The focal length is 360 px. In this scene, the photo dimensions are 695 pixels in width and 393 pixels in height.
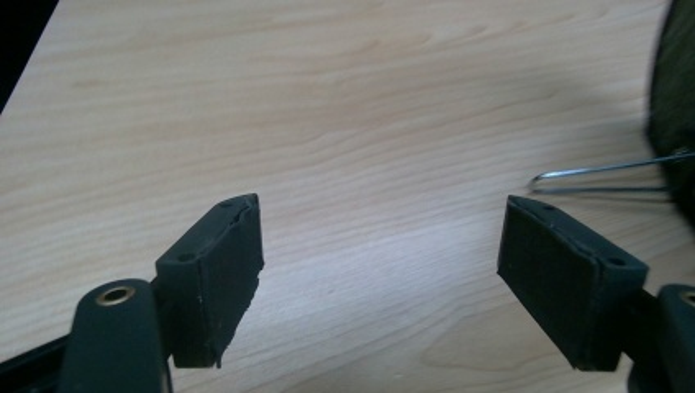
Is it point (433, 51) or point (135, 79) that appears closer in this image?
point (135, 79)

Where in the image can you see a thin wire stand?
[605,167]

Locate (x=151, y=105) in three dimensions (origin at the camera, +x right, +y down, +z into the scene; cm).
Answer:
(-12.3, -5.7, 22.2)

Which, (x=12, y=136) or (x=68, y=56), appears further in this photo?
(x=68, y=56)

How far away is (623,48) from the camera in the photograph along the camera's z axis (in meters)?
0.268

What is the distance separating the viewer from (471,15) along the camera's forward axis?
0.298m

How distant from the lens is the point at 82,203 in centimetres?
17.5

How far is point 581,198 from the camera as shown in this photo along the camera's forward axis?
0.178 m

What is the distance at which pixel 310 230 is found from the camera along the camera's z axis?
0.547 ft

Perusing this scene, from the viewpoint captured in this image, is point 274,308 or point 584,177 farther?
point 584,177

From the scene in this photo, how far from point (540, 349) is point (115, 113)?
0.255 metres

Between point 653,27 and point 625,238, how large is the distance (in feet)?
0.770

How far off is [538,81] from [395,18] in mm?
125

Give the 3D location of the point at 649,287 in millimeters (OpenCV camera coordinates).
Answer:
(126, 38, 148)

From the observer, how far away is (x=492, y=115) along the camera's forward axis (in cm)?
21.7

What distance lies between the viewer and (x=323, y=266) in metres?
0.156

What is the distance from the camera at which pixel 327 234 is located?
0.542 feet

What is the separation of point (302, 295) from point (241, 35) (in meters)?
0.219
